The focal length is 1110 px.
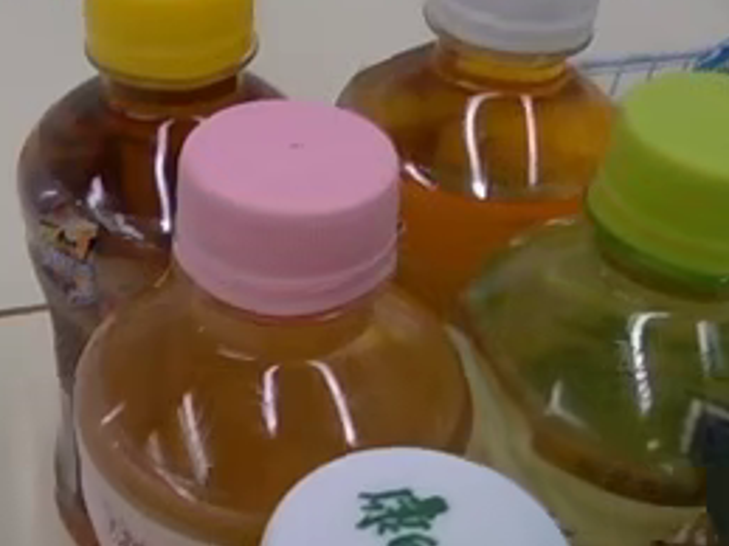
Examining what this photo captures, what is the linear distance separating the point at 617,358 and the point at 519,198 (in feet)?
0.168

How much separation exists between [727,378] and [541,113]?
0.223 feet

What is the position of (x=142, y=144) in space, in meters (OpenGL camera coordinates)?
(-0.042, 0.024, -0.207)

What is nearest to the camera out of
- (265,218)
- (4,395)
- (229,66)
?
(265,218)

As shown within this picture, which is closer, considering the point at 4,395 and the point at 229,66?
the point at 229,66

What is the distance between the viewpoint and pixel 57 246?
215 mm

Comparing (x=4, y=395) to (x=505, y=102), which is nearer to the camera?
(x=505, y=102)

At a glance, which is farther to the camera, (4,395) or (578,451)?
(4,395)

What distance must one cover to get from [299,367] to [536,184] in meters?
0.079

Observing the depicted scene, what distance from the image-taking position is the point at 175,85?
19.9 cm

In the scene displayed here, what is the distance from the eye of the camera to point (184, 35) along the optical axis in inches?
7.51

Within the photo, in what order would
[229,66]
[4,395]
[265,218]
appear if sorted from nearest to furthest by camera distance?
1. [265,218]
2. [229,66]
3. [4,395]

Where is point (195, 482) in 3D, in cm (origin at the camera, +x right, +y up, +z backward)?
(-2.5, -3.1, -16.0)

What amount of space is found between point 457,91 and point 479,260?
0.033 m

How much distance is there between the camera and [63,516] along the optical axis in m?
0.270

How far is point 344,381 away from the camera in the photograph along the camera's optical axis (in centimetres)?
16.2

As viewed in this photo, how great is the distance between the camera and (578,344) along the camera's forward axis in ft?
0.595

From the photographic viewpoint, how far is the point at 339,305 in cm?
15.5

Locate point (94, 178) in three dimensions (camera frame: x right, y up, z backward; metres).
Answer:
(-0.052, 0.018, -0.210)

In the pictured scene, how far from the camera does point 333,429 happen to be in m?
0.161

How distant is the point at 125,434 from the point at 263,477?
0.023 metres

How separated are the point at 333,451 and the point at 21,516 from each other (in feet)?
0.487

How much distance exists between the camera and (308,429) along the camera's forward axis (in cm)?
16.0
